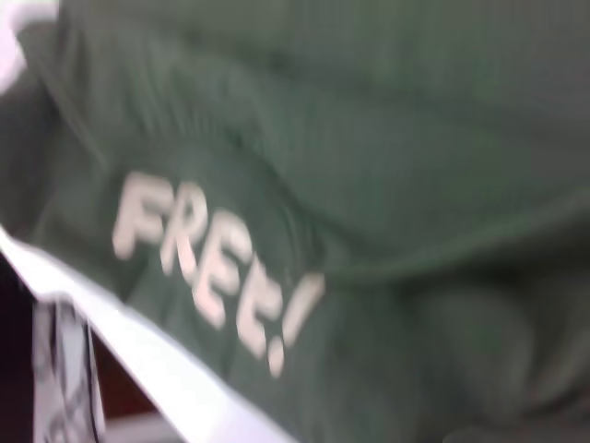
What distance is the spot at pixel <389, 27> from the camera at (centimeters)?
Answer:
26.6 centimeters
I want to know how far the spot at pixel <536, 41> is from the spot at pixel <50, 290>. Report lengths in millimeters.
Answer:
396 millimeters
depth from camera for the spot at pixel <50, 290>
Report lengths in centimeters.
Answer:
45.4 centimeters
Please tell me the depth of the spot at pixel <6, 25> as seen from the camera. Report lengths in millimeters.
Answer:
579 millimeters
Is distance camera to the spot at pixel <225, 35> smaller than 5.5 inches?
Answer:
nope
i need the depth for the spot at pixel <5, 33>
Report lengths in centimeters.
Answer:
57.9 centimeters
